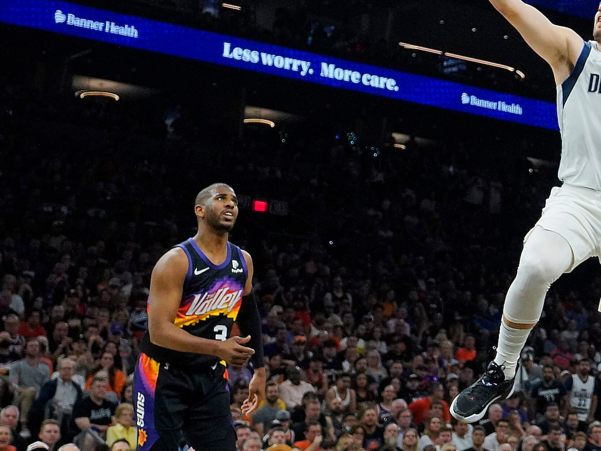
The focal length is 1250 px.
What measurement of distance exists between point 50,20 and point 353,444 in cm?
1374

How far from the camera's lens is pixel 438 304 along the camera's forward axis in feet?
73.8

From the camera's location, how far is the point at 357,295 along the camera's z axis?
72.7ft

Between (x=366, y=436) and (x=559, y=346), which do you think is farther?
(x=559, y=346)

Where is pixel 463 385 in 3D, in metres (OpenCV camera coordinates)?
(2.31, 2.26, 17.81)

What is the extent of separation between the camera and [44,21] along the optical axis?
901 inches

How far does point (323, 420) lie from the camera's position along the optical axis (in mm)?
13786

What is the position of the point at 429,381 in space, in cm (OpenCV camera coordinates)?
(182, 218, 1765)

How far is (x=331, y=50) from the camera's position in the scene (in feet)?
84.0

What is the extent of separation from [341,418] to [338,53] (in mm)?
12531

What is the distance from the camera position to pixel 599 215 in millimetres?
5527

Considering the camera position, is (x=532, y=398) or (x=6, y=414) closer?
(x=6, y=414)

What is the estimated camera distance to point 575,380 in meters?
18.2

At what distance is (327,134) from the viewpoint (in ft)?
99.8

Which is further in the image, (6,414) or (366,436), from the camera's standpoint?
(366,436)

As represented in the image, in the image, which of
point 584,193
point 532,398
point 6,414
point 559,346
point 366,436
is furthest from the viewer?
point 559,346

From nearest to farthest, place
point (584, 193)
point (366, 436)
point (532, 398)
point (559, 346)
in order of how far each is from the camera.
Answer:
point (584, 193) < point (366, 436) < point (532, 398) < point (559, 346)

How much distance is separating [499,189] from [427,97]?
3.32m

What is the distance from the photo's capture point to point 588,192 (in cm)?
558

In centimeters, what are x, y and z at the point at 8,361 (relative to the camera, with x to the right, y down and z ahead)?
(-327, 151, 1459)

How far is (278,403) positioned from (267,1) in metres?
18.7

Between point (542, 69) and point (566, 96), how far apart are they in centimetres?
2638

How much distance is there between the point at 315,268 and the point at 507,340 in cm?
1666
